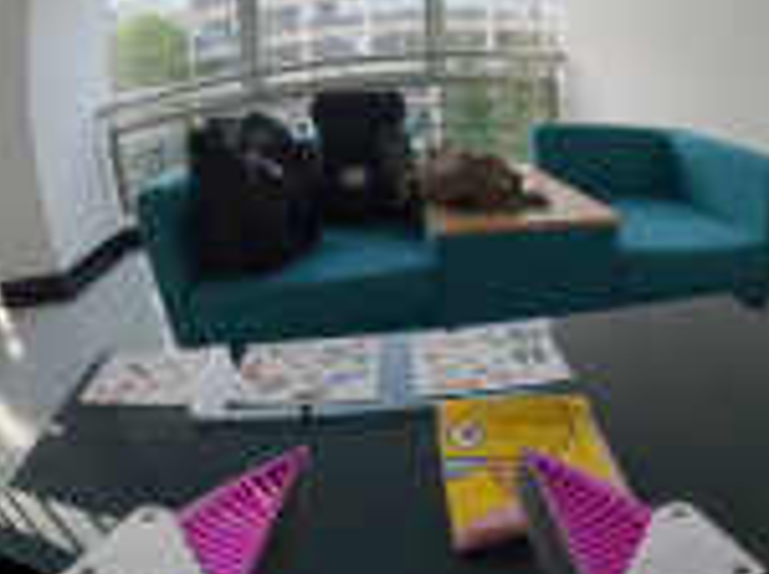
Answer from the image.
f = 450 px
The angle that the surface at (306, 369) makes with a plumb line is 88°.
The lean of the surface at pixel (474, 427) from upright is 81°.
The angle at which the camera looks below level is 25°.
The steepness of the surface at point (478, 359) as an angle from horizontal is 1°.
